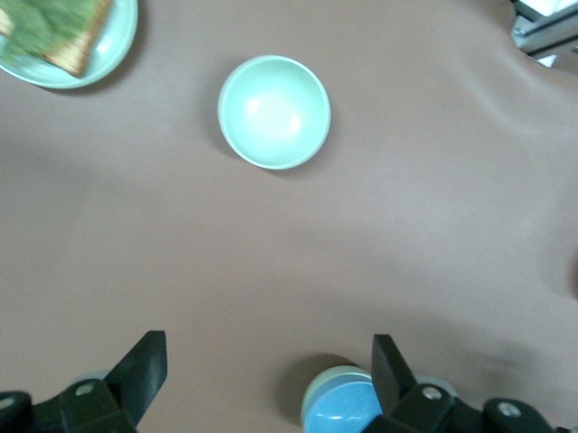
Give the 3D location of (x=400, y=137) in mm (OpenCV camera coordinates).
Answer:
(159, -122, 512)

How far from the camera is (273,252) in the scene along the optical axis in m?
0.519

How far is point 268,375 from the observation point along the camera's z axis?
0.552 m

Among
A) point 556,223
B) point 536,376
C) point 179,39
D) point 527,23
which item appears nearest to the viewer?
point 179,39

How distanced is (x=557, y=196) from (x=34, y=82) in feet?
2.506

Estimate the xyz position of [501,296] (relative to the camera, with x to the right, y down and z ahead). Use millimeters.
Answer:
(349, 127, 578)

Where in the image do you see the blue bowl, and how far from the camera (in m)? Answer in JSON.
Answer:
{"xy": [345, 409], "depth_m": 0.558}

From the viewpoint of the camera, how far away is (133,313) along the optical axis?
1.671ft

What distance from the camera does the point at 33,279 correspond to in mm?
485

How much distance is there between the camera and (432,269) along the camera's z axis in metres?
0.554

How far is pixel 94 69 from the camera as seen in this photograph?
0.439 metres

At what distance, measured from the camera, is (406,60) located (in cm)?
49.5

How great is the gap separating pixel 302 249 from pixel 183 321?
0.682ft

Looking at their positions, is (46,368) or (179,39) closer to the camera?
(179,39)

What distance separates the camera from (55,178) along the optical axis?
1.530ft

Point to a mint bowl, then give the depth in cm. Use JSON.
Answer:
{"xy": [273, 112], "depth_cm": 47.5}

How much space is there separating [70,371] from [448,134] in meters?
0.662

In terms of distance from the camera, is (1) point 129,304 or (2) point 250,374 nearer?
(1) point 129,304

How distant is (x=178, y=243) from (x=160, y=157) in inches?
4.81
